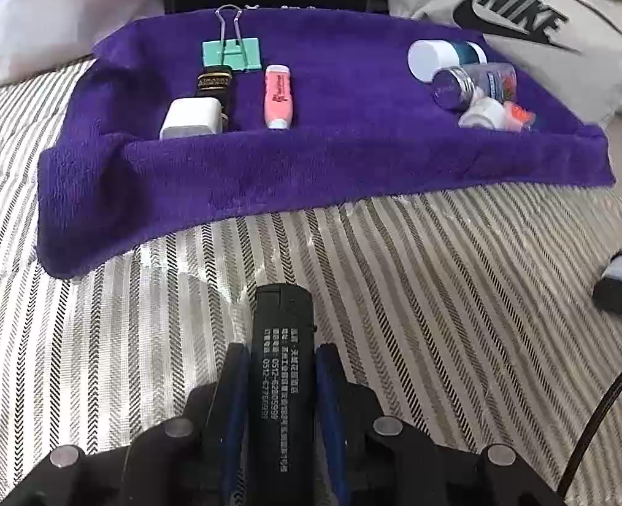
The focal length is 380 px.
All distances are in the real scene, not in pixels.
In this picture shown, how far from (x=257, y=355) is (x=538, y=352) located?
121mm

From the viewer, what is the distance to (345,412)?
8.5cm

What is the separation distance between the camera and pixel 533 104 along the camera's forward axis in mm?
266

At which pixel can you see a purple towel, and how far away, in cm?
[336,165], 16.3 cm

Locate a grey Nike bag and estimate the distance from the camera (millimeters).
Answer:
[538, 11], 273 millimeters

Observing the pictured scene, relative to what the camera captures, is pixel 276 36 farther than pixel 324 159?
Yes

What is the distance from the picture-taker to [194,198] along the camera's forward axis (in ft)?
0.504

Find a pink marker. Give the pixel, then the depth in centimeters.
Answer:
(279,96), 21.0 centimeters

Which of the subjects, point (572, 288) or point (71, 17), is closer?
point (572, 288)

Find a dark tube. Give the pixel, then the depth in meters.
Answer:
(215, 85), 0.217 meters

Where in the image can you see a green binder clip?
(232, 51)

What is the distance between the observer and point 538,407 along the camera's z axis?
124 mm

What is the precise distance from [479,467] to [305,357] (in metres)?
0.066

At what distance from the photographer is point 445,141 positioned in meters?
0.170

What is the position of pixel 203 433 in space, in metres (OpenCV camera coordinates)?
(-0.024, 0.042, 0.077)

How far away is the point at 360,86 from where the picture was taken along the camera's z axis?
256mm

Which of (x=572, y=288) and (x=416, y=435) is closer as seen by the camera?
(x=416, y=435)

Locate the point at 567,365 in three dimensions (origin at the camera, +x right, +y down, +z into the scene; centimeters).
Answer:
(11.7, 5.0, 13.7)

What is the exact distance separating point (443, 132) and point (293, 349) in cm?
12.5

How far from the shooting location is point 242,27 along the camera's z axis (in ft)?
0.893

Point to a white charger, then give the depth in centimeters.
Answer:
(192, 120), 16.2 centimeters

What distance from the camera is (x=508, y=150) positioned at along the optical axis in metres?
0.186

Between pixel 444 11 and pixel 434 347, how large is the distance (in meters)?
0.363
